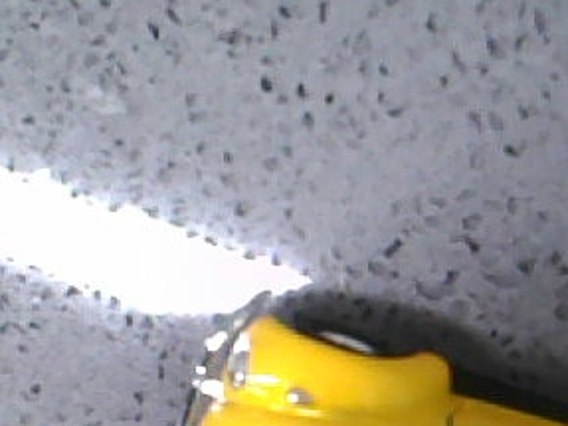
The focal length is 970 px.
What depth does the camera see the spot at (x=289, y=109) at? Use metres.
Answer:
0.15 m
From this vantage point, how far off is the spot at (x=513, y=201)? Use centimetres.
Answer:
14 cm
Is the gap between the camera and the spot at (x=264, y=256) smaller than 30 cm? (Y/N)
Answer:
Y
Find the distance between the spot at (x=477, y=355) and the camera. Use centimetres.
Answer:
14 cm
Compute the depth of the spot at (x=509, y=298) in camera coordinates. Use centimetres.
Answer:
14 cm
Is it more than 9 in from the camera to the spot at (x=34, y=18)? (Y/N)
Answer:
N
